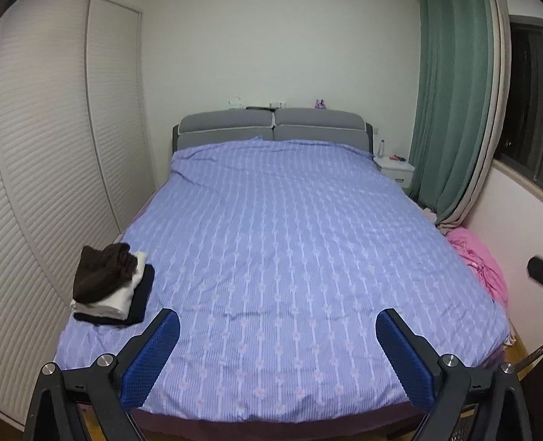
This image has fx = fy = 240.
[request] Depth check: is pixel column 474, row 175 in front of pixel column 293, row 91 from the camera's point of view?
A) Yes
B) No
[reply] A
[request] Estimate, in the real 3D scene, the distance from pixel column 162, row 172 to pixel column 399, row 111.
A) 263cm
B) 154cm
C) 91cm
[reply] A
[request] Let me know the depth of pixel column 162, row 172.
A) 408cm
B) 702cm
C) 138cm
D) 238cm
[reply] D
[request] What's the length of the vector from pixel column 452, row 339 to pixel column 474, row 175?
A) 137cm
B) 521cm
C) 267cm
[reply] A
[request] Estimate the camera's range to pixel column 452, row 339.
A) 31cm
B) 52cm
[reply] B
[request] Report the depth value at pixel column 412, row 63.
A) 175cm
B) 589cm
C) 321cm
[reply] A
